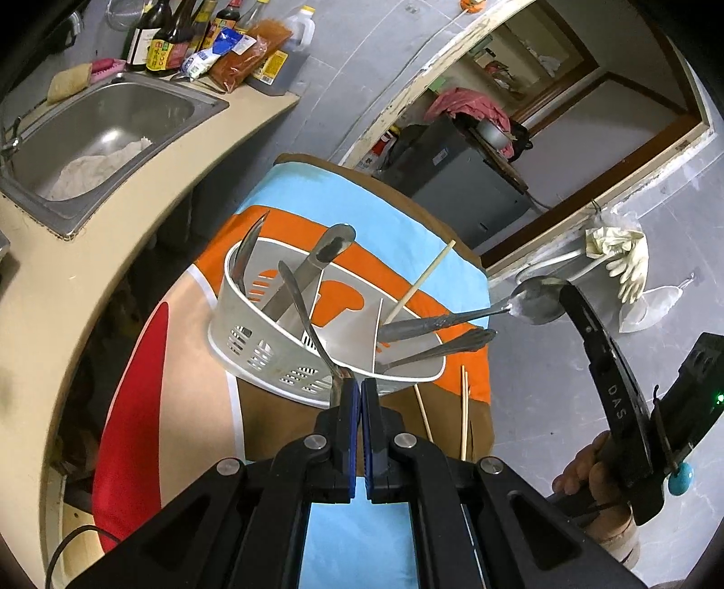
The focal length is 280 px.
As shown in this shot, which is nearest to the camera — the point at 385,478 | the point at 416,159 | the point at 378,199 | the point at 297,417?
the point at 385,478

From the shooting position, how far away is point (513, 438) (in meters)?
0.78

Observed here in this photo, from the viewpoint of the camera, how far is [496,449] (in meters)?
0.82

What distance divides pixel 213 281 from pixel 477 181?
1168 millimetres

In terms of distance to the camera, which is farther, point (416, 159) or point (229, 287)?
point (416, 159)

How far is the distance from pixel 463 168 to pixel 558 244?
50.3 centimetres

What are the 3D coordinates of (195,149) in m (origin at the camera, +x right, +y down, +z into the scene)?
(-0.248, -0.254, 0.315)

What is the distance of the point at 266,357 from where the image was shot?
0.648 ft

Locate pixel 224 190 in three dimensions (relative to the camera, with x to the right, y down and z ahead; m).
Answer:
(-0.467, -0.436, 0.823)

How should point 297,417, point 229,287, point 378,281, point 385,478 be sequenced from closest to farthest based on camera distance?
1. point 385,478
2. point 229,287
3. point 297,417
4. point 378,281

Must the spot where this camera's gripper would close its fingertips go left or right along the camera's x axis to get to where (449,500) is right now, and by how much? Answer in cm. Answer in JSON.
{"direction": "right", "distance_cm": 2.2}

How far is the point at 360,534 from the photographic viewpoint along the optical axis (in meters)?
0.23

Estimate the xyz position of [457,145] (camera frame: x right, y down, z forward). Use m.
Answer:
(0.431, -0.734, 0.981)

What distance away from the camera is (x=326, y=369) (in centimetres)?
18.6

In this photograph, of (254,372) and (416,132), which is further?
(416,132)

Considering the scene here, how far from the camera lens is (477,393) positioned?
0.46 meters

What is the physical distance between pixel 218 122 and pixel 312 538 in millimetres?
619

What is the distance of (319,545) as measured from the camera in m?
0.20

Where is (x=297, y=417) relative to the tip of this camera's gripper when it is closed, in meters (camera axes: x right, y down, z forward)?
(-0.061, 0.067, 0.133)

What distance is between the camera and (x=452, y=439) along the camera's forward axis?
1.214 feet

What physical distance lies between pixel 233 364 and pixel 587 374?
93.8cm

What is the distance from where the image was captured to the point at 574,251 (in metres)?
0.70

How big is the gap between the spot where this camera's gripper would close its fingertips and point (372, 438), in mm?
50

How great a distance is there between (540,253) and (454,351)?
92.0 cm

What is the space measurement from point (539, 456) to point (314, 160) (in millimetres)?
1011

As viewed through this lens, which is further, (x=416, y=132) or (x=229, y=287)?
(x=416, y=132)

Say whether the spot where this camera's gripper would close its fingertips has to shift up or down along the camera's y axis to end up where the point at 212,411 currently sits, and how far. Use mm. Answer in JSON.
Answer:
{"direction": "down", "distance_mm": 53}
